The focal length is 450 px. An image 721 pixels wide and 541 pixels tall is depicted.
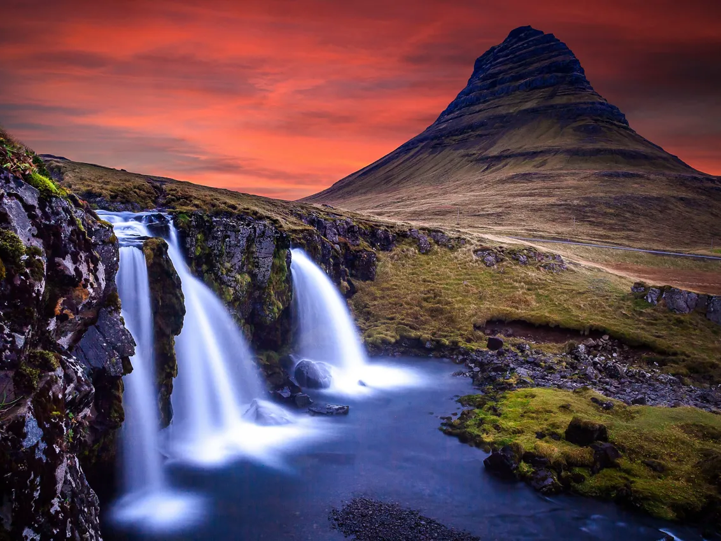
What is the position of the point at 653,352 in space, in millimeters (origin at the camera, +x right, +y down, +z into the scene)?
(21923, 6170, 34499)

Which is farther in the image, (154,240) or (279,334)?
(279,334)

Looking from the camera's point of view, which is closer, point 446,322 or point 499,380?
point 499,380

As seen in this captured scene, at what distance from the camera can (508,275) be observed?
50811mm

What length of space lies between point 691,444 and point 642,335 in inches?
719

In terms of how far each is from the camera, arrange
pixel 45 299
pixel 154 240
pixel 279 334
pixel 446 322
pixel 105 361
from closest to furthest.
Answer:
1. pixel 45 299
2. pixel 105 361
3. pixel 154 240
4. pixel 279 334
5. pixel 446 322

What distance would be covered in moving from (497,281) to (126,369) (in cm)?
4135

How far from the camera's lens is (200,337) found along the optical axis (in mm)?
24658

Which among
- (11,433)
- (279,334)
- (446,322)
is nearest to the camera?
(11,433)

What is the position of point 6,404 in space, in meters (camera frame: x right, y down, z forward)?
(-6.12, 2.31, 7.69)

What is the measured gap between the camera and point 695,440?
2061cm

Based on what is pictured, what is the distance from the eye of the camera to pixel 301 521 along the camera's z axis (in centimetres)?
1566

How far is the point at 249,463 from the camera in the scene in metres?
19.9

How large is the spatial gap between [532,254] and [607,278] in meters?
9.00

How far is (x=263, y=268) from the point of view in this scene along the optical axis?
103 ft

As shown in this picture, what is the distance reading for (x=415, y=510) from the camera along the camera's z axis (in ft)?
54.2

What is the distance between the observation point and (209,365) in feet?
80.3

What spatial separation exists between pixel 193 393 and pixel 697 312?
40.6 meters

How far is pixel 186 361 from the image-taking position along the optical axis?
76.7 ft

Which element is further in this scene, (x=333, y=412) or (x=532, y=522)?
(x=333, y=412)

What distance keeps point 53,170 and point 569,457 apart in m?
46.2

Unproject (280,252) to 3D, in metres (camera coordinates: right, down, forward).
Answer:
(-5.97, -1.35, 33.81)

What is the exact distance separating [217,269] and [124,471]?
1372cm
